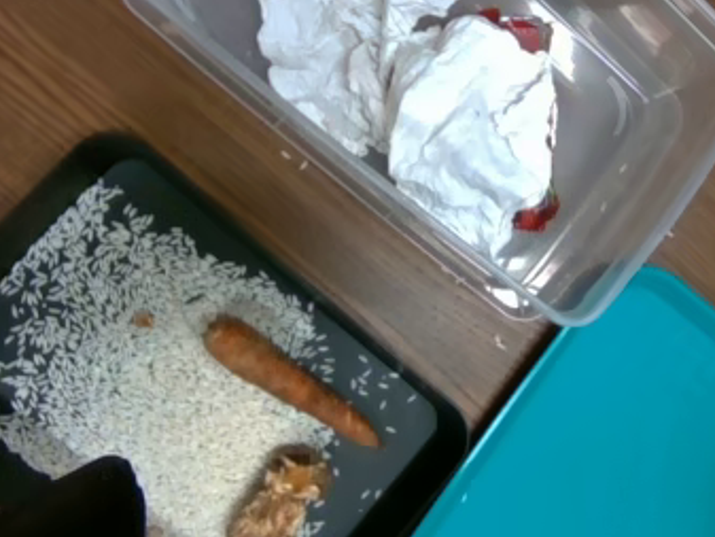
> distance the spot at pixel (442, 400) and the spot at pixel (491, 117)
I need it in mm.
It comes to 179 millimetres.
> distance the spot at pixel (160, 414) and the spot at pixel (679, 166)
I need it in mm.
It comes to 332 millimetres.
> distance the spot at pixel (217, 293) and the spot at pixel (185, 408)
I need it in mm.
It comes to 68 millimetres.
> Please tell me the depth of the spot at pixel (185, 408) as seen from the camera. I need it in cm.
About 42.2 centimetres.
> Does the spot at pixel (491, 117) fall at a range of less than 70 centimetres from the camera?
yes
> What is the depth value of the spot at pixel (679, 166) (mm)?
Somewhere near 371 millimetres.
